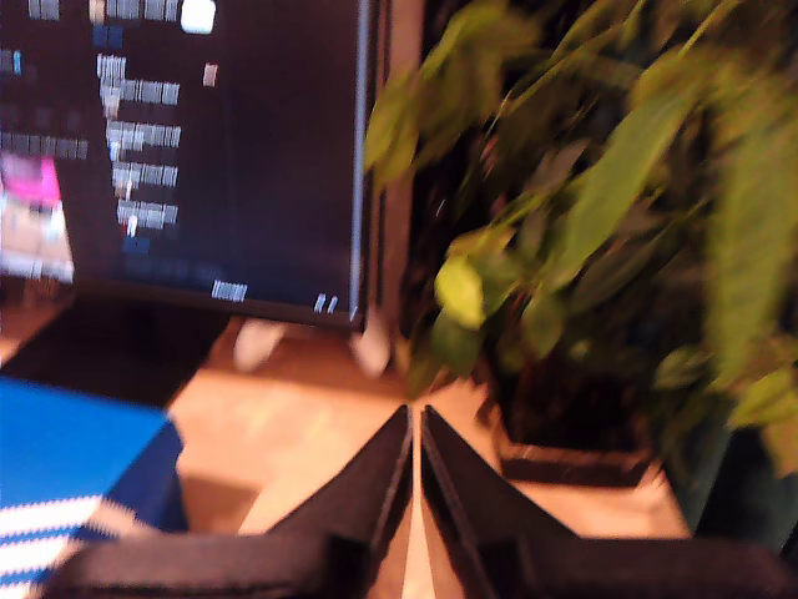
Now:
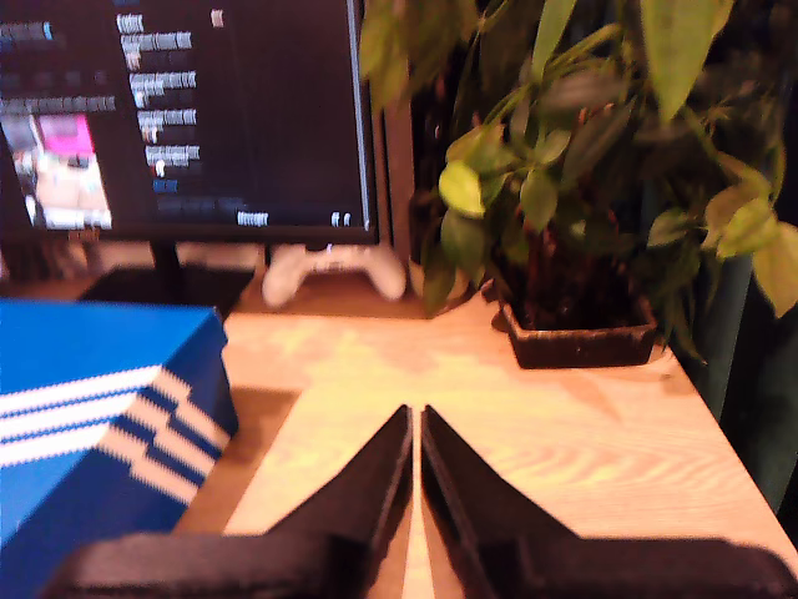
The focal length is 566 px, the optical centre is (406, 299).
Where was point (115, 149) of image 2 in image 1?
[83, 199]
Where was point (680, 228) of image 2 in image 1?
[692, 372]
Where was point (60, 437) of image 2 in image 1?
out of view
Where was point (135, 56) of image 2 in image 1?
[114, 104]
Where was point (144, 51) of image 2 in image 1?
[124, 101]
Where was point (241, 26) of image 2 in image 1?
[235, 89]
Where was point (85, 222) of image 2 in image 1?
[42, 273]
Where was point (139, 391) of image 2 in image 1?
[71, 532]
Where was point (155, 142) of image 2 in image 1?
[128, 199]
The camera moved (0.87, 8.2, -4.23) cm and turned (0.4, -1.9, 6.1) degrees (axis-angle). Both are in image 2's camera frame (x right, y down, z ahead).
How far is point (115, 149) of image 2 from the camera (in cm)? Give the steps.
Match in image 1: (83, 199)
Lens distortion: small
Corrected for the turn = (83, 199) rotated by (-0.4, 1.9, -6.1) degrees = (99, 238)
Disparity in y = 238 - 149 = 89 px
Pixels from centre = 238 - 299 = -61 px
Depth = (focal length × move down - pixels from centre × move ahead) / disparity = (566 × 8.2 - (-61) × (-4.23)) / 89 = (4641.2 - 258.03) / 89 = 4383.17 / 89 = 49.2 cm
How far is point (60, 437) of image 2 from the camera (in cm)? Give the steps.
Match in image 1: out of view, so can't triangulate
Depth by eye ≈ 30.7 cm
